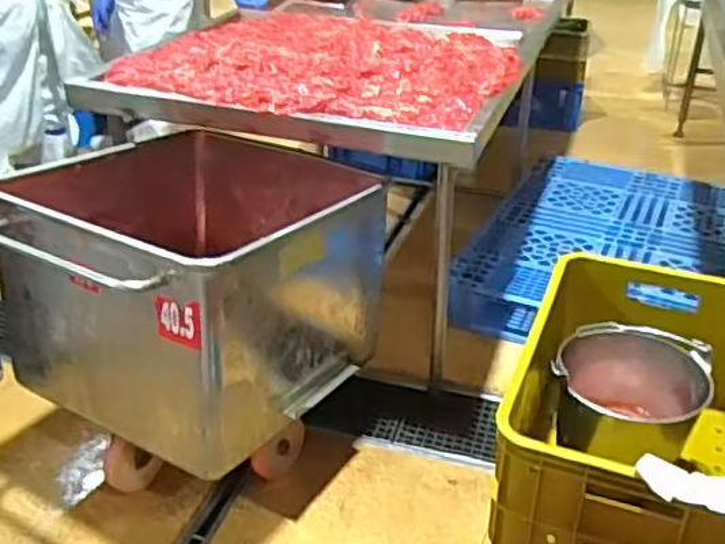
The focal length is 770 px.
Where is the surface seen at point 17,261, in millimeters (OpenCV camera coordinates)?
(-682, -20, 1561)

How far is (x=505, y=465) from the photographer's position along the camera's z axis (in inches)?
38.04

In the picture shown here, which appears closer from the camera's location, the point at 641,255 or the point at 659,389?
the point at 659,389

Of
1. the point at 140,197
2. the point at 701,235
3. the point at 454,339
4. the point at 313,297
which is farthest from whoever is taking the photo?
the point at 701,235

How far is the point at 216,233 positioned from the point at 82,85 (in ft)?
1.625

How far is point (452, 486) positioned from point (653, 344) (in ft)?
2.555

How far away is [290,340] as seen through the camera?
1602 millimetres

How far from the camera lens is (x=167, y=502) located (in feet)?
5.655

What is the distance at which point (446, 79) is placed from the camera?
73.46 inches

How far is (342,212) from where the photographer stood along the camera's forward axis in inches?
67.55

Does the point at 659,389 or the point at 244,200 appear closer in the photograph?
the point at 659,389

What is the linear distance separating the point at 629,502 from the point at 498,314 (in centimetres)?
147.9

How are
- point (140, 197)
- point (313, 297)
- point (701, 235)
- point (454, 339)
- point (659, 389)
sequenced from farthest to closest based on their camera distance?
point (701, 235) → point (454, 339) → point (140, 197) → point (313, 297) → point (659, 389)

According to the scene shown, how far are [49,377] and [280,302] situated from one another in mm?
555

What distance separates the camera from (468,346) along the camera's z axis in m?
2.360

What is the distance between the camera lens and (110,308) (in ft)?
4.803

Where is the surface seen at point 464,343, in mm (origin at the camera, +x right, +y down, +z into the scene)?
(314, 219, 2356)

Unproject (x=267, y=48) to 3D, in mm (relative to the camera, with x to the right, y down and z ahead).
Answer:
(-232, -550, 1910)

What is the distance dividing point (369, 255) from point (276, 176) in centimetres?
30.1

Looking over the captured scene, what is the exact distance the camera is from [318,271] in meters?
1.668

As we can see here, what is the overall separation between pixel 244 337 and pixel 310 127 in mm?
548

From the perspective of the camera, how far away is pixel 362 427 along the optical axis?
1.991m

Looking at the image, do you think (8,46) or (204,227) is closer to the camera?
(204,227)
